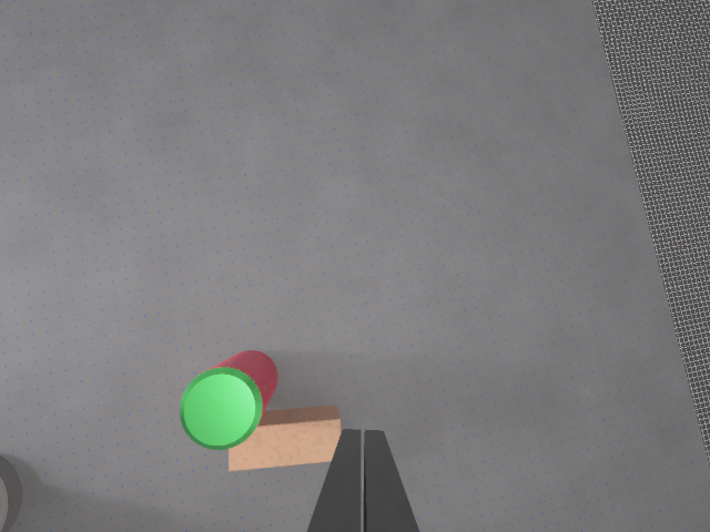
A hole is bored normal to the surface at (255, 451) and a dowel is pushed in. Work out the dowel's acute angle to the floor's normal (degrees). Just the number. 0
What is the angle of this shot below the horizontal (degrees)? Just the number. 81
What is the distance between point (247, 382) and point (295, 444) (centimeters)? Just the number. 10.5
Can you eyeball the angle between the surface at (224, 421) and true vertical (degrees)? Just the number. 90
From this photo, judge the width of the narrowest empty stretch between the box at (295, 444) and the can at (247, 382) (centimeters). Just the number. 0.6
